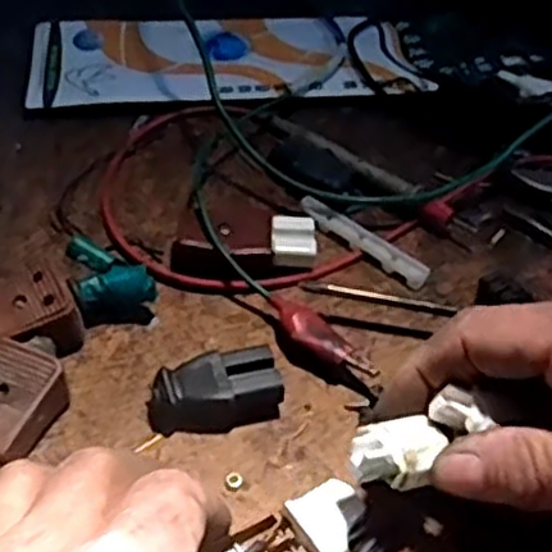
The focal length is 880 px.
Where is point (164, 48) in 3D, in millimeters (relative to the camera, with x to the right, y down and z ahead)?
(-63, -128, 494)

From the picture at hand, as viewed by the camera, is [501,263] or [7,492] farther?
[501,263]

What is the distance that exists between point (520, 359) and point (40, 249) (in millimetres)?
213

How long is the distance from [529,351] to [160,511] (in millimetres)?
118

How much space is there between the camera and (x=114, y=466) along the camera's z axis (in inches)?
9.77

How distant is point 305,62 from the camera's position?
48.1 cm

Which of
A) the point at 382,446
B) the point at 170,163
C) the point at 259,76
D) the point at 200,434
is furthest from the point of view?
the point at 259,76

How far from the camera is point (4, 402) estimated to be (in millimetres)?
302

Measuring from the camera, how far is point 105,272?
34.7cm

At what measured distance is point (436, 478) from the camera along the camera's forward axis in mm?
275

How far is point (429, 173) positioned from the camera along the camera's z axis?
42.9 centimetres

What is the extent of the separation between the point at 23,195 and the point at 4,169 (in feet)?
0.072

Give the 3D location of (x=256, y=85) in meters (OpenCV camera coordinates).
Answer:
(-0.010, -0.100, 0.463)

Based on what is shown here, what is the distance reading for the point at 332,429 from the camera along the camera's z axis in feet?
1.067

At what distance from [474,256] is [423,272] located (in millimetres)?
29

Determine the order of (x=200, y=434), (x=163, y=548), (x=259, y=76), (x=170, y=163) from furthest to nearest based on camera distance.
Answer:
(x=259, y=76) → (x=170, y=163) → (x=200, y=434) → (x=163, y=548)

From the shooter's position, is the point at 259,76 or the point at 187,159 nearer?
the point at 187,159

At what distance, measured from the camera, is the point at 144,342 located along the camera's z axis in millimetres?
349

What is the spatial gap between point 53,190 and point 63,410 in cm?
12.7

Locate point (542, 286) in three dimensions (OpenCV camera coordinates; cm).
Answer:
(11.2, 0.4, 37.7)

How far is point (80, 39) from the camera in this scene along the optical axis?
493 mm

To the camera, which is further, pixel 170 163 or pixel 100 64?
pixel 100 64

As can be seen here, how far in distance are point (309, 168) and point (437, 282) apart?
3.14 inches
